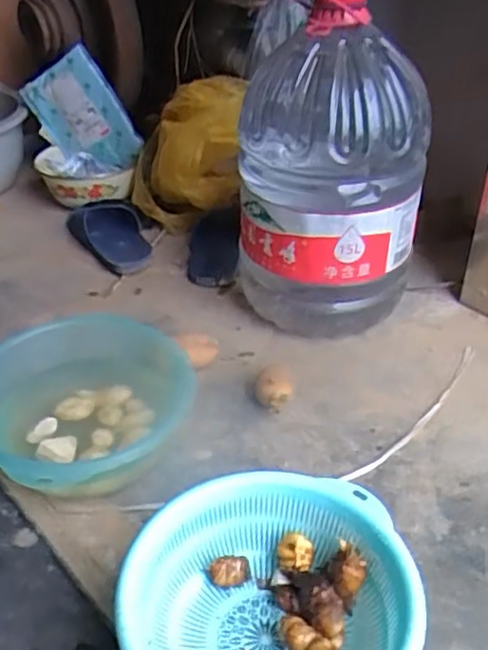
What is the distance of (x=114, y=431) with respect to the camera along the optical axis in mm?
715

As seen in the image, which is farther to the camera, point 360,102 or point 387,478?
point 360,102

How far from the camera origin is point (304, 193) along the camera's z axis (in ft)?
2.692

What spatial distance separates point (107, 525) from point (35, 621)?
12.1 cm

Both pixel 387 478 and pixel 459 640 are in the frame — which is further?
pixel 387 478

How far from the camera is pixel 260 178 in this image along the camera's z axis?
0.858 metres

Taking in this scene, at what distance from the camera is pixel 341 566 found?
556 mm

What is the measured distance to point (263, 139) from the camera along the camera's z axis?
2.701ft

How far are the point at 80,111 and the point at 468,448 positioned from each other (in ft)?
2.882

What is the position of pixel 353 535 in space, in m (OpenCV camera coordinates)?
(0.099, 0.190, 0.584)

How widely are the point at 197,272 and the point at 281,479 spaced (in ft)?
1.539

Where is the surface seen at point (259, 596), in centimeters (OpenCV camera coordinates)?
(1.4, 24.6, 58.8)

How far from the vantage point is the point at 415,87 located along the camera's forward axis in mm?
810

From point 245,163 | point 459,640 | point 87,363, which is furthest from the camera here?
point 245,163

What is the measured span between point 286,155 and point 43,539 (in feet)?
1.662

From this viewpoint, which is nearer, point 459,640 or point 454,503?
point 459,640

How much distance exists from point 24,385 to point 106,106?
1.992 ft

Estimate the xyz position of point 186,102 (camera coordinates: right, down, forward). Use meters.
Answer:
(-0.089, -0.345, 1.045)

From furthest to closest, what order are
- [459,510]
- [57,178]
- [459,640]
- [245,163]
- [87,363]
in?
[57,178]
[245,163]
[87,363]
[459,510]
[459,640]

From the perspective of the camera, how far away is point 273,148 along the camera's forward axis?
2.662 ft

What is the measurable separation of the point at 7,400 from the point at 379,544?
44.0cm

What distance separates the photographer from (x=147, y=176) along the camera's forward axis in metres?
1.173

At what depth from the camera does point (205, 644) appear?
553 mm
